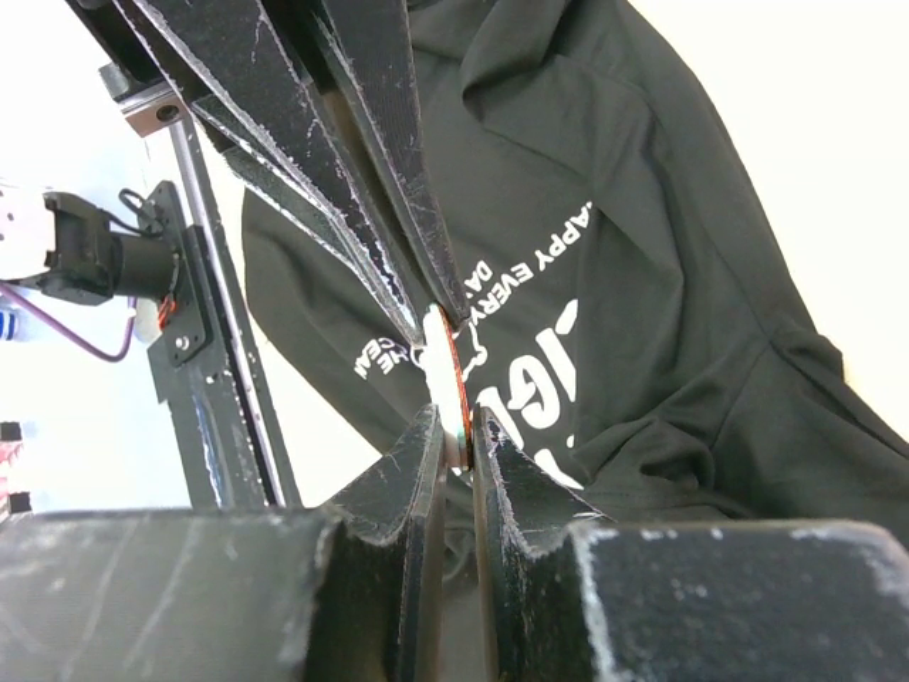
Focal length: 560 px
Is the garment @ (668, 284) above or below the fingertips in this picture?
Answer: Above.
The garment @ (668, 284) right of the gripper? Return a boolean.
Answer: True
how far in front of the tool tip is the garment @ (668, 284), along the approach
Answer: About 5.3 inches.
